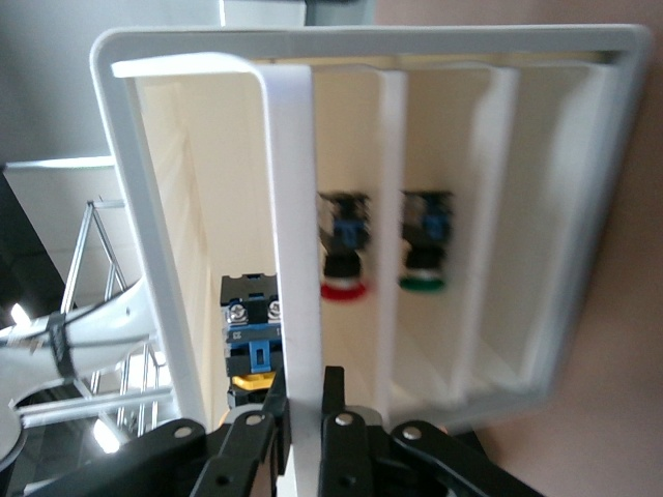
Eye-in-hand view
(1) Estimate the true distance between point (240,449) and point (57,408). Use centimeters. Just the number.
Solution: 142.3
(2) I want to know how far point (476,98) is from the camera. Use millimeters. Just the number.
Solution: 248
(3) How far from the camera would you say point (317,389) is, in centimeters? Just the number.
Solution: 13.2
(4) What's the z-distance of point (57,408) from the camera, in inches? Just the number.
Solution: 47.1
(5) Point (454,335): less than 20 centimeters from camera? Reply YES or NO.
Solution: NO
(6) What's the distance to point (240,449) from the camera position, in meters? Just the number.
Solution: 0.103
